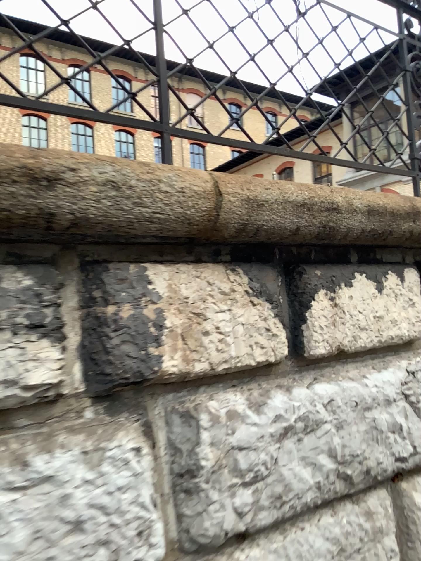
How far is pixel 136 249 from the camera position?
131 centimetres

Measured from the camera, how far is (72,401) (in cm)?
118

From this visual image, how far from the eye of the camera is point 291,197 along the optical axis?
139cm

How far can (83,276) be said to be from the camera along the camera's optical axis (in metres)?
1.19

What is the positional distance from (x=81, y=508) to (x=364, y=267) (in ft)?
4.21

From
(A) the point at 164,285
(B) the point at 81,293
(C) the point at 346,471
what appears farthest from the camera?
(C) the point at 346,471

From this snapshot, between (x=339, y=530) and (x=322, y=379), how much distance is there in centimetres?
48

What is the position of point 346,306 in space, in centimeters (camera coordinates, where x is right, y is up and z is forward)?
(50, -12, 168)

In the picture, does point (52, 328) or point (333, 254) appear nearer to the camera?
point (52, 328)

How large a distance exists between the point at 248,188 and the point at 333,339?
0.67 meters

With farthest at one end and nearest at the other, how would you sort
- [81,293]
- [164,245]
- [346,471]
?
[346,471] > [164,245] > [81,293]

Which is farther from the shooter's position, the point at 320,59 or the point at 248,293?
the point at 320,59

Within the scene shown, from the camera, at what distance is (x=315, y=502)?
1.46 m

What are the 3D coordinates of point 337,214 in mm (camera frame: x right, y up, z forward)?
(421, 196, 1526)

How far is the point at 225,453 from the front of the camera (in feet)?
4.24

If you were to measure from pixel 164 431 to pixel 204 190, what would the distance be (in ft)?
2.20

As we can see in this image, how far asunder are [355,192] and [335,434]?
31.7 inches

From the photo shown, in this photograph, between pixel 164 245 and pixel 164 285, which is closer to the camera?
pixel 164 285

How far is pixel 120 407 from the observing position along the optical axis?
1224mm

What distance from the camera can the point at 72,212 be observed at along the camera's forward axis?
1.04 meters

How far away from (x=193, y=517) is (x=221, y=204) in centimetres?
85

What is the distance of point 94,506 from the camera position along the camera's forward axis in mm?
1070

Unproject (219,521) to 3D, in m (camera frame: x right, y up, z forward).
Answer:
(0.03, -0.67, 1.25)
